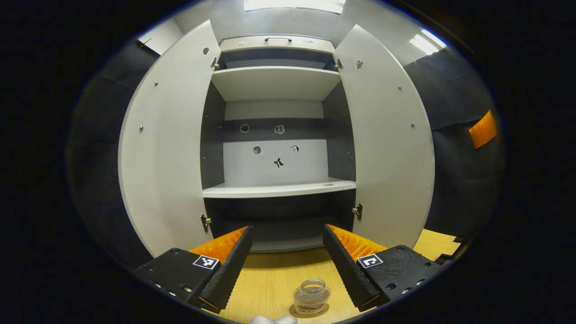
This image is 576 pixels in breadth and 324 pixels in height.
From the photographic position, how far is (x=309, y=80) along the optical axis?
0.457 m

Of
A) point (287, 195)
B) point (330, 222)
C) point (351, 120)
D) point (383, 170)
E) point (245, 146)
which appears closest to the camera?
point (383, 170)

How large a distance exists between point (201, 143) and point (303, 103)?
1.683 feet

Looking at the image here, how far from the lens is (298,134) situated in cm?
64.1

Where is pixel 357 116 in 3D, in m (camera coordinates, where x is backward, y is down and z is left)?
(-0.370, -0.160, -0.212)

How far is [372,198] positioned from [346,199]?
14.4 centimetres

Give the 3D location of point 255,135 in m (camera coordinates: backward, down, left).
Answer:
(-0.612, -0.144, 0.139)

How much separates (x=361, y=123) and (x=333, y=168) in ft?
0.943

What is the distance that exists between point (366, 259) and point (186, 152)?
0.356m

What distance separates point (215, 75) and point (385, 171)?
598 mm

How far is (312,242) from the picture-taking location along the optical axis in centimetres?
37.3

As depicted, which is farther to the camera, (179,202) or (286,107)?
(286,107)

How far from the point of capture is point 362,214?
0.358 metres

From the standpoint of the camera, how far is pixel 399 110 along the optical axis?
20.8 centimetres

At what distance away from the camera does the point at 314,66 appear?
0.527m

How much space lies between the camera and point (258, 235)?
1.409ft

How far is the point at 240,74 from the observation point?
380mm

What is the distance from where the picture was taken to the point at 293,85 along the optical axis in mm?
495

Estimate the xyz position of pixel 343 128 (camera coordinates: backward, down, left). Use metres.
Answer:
(-0.481, -0.147, -0.205)

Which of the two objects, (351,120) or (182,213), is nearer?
(182,213)

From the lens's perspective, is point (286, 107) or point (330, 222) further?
point (286, 107)

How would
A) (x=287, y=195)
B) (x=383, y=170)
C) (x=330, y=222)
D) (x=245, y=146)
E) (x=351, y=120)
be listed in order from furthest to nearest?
(x=245, y=146), (x=330, y=222), (x=351, y=120), (x=287, y=195), (x=383, y=170)

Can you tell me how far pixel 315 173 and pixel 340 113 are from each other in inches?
12.65
